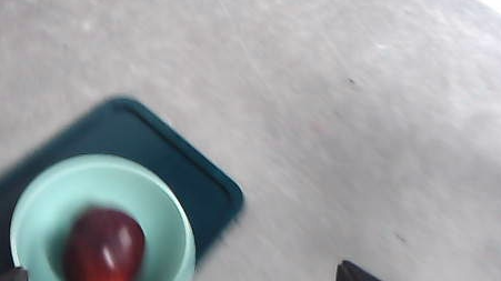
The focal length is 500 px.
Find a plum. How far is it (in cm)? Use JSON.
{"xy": [104, 252], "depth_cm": 35.1}
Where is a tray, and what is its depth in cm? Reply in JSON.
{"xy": [188, 169], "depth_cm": 46.2}
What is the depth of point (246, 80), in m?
0.554
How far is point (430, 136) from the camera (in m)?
0.586
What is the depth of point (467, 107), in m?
0.636
